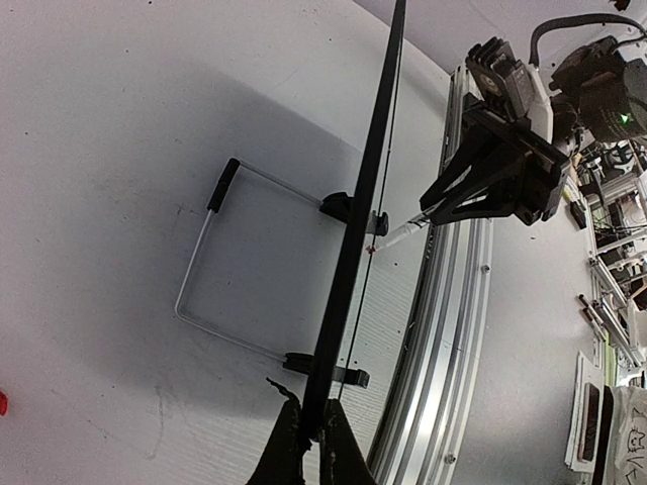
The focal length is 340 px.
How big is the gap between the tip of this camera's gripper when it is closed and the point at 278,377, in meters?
0.18

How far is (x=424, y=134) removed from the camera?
48.7 centimetres

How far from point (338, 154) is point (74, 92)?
0.29 meters

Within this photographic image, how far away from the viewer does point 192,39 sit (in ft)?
1.15

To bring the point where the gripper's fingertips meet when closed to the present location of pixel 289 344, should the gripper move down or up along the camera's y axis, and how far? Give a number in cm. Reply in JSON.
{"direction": "down", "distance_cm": 3.9}

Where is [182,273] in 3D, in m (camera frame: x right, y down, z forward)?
(-0.105, 0.029, 0.260)

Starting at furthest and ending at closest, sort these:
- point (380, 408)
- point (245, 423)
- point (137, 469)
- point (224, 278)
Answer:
point (380, 408) → point (224, 278) → point (245, 423) → point (137, 469)

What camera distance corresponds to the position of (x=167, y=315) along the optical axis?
24.2 cm

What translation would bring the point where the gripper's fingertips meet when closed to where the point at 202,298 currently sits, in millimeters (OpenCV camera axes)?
(-89, -2, 167)

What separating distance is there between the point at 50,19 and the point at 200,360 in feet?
1.38

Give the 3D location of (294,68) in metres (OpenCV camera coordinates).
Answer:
(-0.026, -0.217, 0.410)

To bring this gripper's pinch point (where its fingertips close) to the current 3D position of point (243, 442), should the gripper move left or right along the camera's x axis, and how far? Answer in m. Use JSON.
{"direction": "left", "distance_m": 0.056}

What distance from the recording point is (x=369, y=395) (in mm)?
296

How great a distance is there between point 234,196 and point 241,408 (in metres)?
0.18

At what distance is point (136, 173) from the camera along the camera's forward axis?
26.9 cm

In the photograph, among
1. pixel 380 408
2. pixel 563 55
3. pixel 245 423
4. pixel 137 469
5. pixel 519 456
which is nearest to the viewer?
pixel 137 469

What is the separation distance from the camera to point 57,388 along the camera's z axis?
182mm

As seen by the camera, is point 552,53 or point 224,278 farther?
point 552,53

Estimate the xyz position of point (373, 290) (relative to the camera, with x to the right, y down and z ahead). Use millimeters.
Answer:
(59, 54, 340)

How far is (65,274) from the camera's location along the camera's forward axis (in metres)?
0.21

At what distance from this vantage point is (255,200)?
1.031 ft

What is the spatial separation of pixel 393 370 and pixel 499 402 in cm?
18.1

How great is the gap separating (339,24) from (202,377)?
55.1cm

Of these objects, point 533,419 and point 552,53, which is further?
point 552,53

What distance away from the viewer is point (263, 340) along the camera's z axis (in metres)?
0.27

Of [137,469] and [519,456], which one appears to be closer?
[137,469]

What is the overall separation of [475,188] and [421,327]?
178mm
